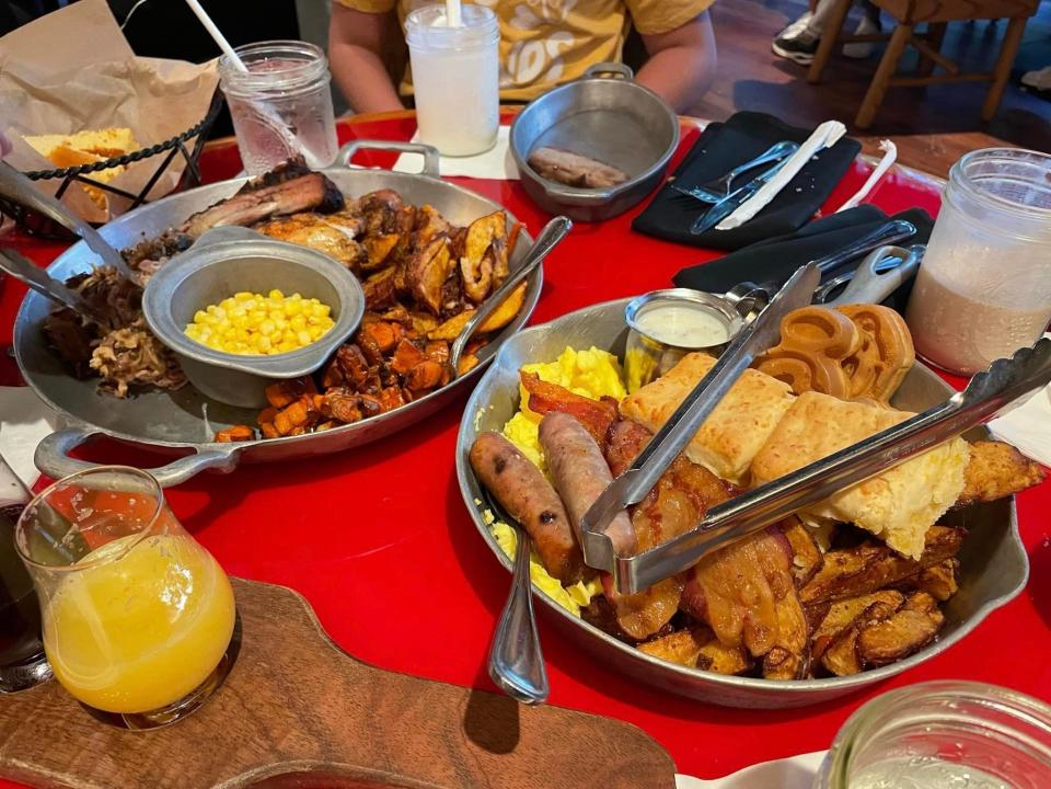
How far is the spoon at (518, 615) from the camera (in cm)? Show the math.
Opposite edges: (517, 528), (540, 704)
True size across the line of sight ≈ 7.3 cm
Size in pixels = √((540 − 517)² + (704 − 528)²) = 177 px
Focal length ≈ 840 px
Depth = focal length × true size / size in pixels = 840 × 7.3 / 177 = 34.6 cm
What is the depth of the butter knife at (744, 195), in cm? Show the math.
Opposite edges: (692, 234), (785, 157)
True size across the line of sight ≈ 10.0 cm
Size in pixels = √((785 − 692)² + (234 − 157)²) = 121 px
Depth = focal length × true size / size in pixels = 840 × 10.0 / 121 = 69.4 cm
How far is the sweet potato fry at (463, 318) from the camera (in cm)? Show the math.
Opposite edges: (428, 337), (525, 291)
True size across the line of sight ≈ 7.3 cm
Size in pixels = √((525 − 428)² + (337 − 291)²) = 107 px
Depth = focal length × true size / size in pixels = 840 × 7.3 / 107 = 57.3 cm
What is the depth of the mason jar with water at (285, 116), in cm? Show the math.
Opposite edges: (255, 42), (270, 170)
True size across the line of sight ≈ 11.1 cm
Size in pixels = √((270 − 255)² + (170 − 42)²) = 129 px
Depth = focal length × true size / size in pixels = 840 × 11.1 / 129 = 72.3 cm
